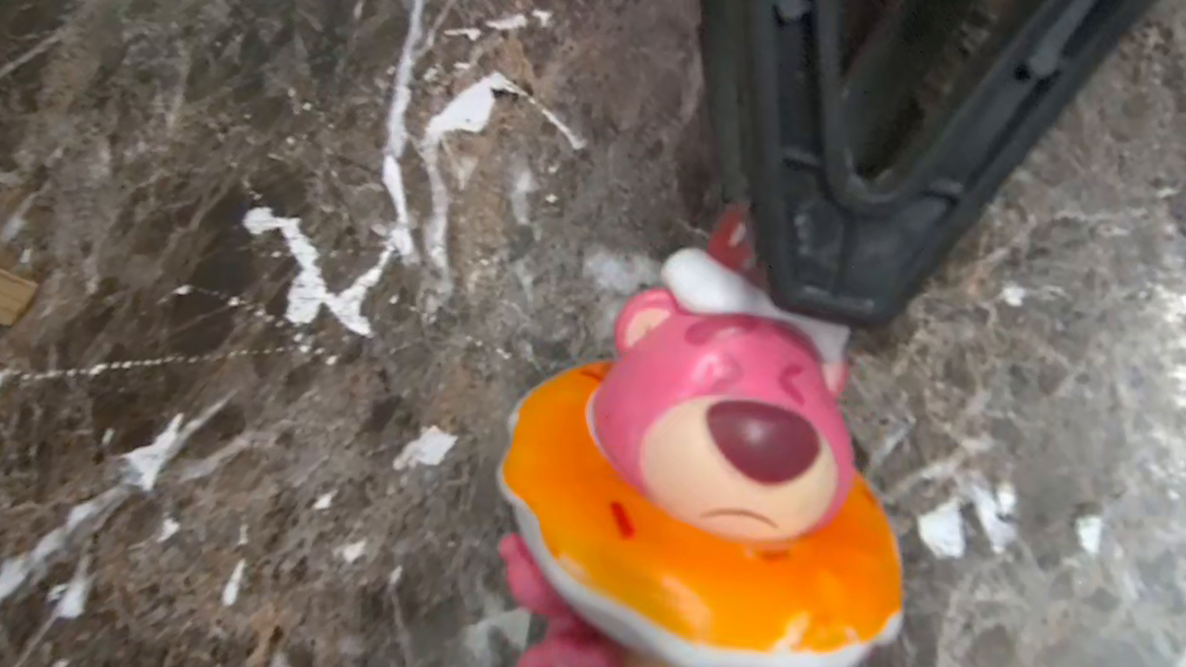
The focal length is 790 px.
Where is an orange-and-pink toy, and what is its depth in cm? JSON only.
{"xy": [703, 561], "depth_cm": 8.8}
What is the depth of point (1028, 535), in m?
0.12
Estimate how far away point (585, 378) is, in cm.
11.3
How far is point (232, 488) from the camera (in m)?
0.16
